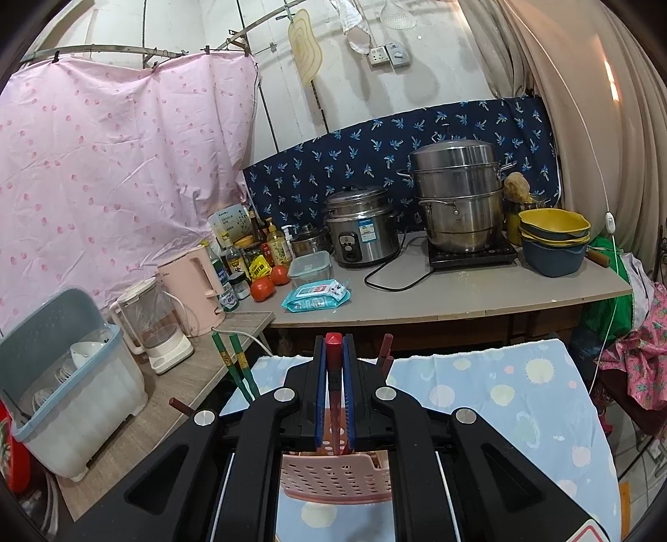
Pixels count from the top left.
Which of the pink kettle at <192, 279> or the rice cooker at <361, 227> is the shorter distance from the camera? The pink kettle
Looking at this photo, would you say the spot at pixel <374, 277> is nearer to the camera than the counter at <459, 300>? No
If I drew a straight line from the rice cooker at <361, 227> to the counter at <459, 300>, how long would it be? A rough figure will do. 41 cm
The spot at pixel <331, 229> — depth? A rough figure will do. 91 cm
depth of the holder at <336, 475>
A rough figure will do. 21 cm
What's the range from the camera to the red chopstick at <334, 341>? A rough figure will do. 11 cm
